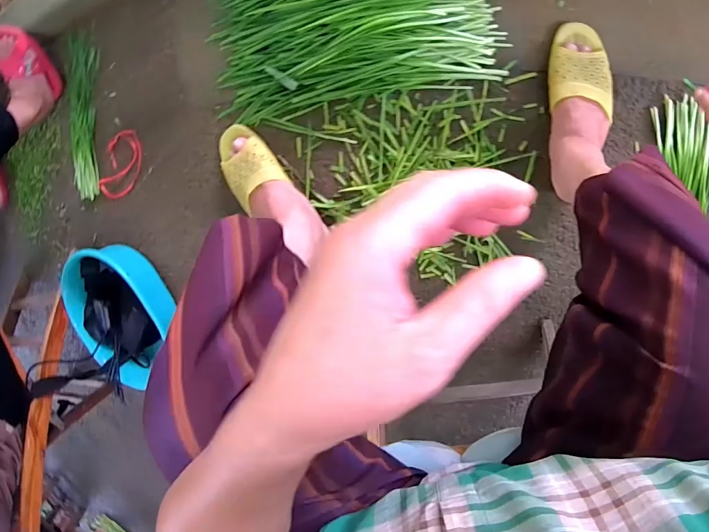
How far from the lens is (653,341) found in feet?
0.687

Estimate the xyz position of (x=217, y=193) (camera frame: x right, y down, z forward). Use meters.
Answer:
(-0.245, -0.122, 0.716)

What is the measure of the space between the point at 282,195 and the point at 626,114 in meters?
0.537

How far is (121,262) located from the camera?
744 mm

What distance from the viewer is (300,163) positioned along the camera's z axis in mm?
665

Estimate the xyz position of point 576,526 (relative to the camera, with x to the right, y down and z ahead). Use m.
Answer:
(0.109, 0.143, 0.176)

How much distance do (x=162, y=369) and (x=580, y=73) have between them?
58.8 cm

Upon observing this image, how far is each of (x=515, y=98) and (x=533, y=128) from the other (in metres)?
0.053

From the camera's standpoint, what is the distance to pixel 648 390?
0.684ft

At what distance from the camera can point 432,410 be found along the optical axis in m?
0.824

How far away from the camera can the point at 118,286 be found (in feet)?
2.646

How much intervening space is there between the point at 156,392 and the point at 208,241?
0.552 ft

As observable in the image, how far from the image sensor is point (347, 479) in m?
0.336

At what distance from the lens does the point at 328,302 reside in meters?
0.156

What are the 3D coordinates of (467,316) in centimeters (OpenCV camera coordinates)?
(4.4, 2.0, 16.2)

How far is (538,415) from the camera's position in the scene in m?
0.356
